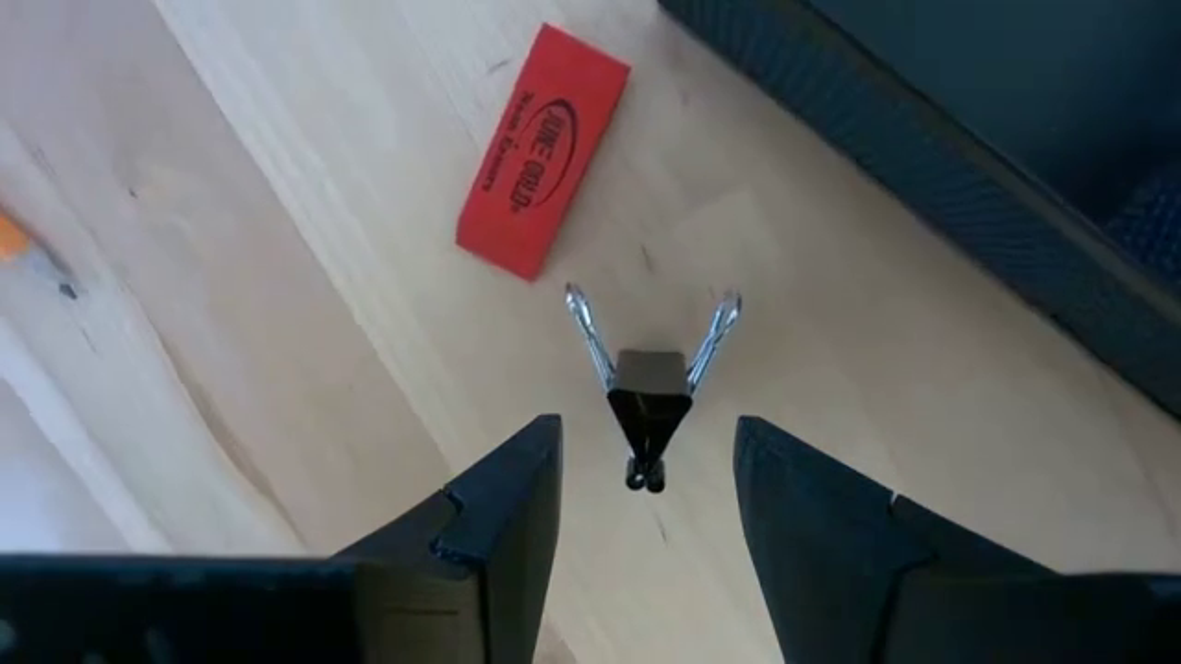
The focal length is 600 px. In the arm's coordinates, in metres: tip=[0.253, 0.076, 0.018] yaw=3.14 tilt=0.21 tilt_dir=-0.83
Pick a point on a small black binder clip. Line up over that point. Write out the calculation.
Small black binder clip: pixel (644, 399)
Where the gripper would land: (651, 441)
Error right in the picture ≈ -0.001 m
Error up in the picture ≈ 0.008 m
Picture right, in the arm's axes = (cos(yaw), sin(yaw)) = (cos(3.14), sin(3.14)) = (-1.000, 0.002)
Picture up, in the arm's axes = (-sin(yaw), cos(yaw)) = (-0.002, -1.000)
Move = error right × picture right + error up × picture up = -0.001 × (-1.000, 0.002) + 0.008 × (-0.002, -1.000) = (0.001, -0.008) m
Target = tip + move = (0.253, 0.076) + (0.001, -0.008) = (0.254, 0.068) m
Distance to move = √(0.001² + (-0.008)²) = 0.008 m
Lined up already (within 0.02 m)? 0.008 < 0.02, so yes
